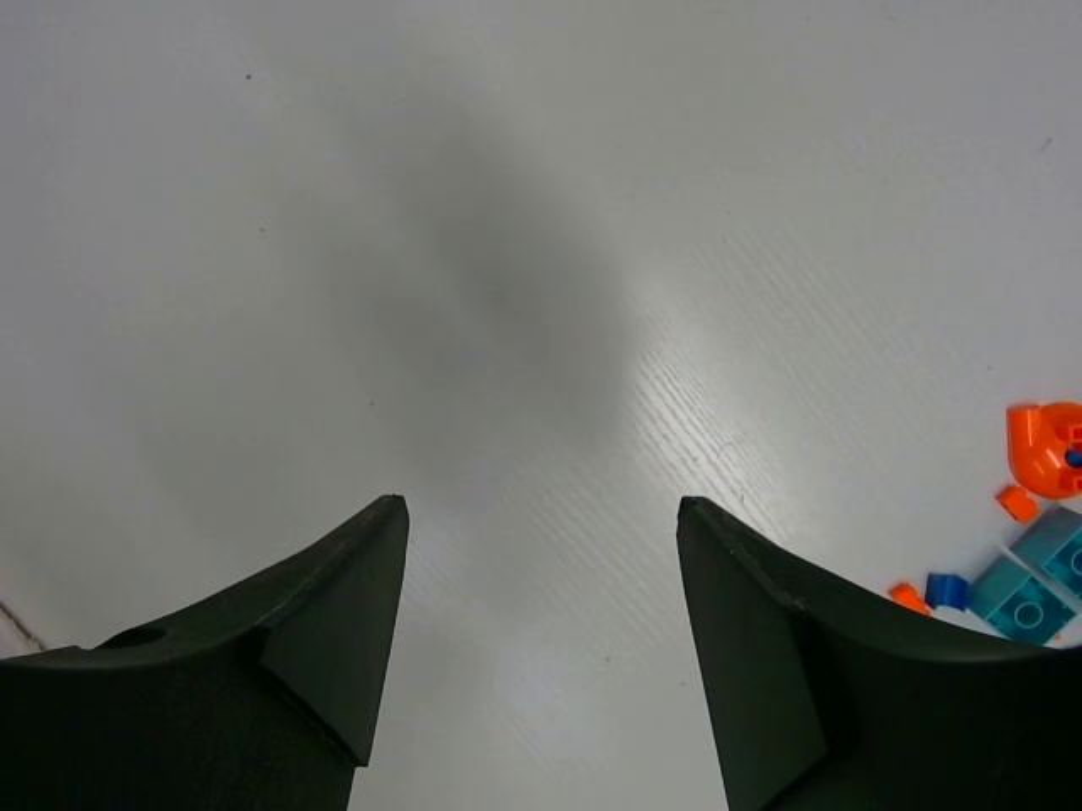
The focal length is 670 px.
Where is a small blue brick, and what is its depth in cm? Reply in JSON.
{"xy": [1011, 600], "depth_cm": 31.1}
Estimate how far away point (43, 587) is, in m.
0.350
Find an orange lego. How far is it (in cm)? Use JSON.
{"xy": [1042, 431], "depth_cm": 31.2}
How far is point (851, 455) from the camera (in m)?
0.324
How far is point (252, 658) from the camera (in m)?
0.073
